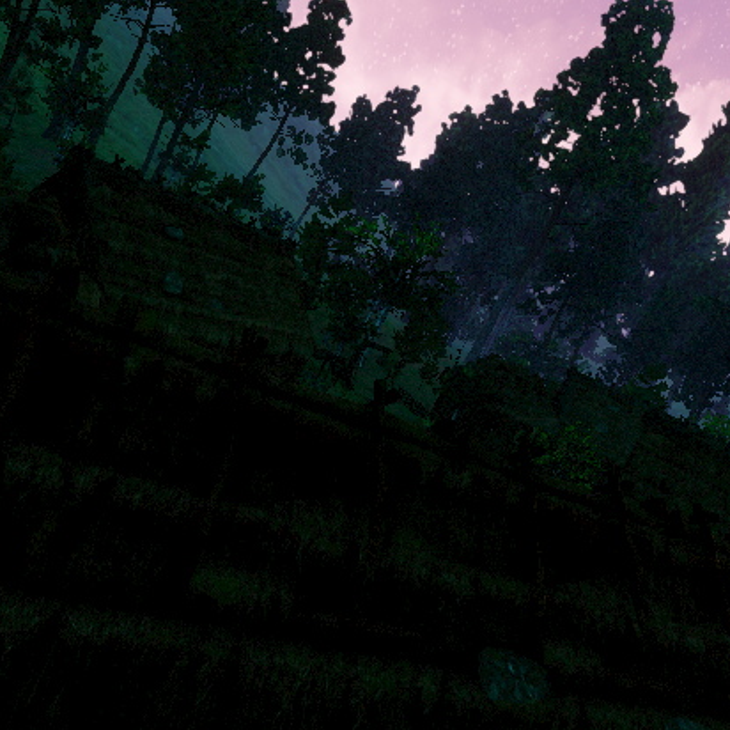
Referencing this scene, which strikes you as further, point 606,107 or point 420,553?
point 606,107

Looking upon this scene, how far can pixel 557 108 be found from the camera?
2736 inches

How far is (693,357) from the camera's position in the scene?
242ft

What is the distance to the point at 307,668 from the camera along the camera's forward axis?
5268 millimetres

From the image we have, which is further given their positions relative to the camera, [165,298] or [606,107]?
[606,107]

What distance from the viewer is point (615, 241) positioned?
72190mm

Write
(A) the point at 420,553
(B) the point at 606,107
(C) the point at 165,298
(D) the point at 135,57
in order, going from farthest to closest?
(B) the point at 606,107 → (D) the point at 135,57 → (C) the point at 165,298 → (A) the point at 420,553

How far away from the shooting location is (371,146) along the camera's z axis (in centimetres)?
7674

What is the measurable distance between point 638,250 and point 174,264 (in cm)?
7300

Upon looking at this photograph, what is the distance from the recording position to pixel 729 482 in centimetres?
2444

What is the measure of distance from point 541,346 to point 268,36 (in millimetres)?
52636

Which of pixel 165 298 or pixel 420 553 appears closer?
pixel 420 553

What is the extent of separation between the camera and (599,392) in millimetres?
45278

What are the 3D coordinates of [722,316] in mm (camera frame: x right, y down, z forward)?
(47379, -6846, 73623)

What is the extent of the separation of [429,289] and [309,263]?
45.6 feet

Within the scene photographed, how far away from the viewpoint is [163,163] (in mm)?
58401

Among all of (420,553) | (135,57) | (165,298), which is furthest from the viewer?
(135,57)

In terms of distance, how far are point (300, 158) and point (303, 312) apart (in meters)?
50.5

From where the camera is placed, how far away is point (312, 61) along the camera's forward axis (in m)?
65.0

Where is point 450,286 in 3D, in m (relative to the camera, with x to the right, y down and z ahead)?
(7.76, -7.39, 50.47)

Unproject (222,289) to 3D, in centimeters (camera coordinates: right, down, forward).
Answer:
(-606, -335, 2409)

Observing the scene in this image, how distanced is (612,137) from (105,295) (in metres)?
70.1

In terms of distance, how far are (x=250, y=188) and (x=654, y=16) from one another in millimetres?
56294
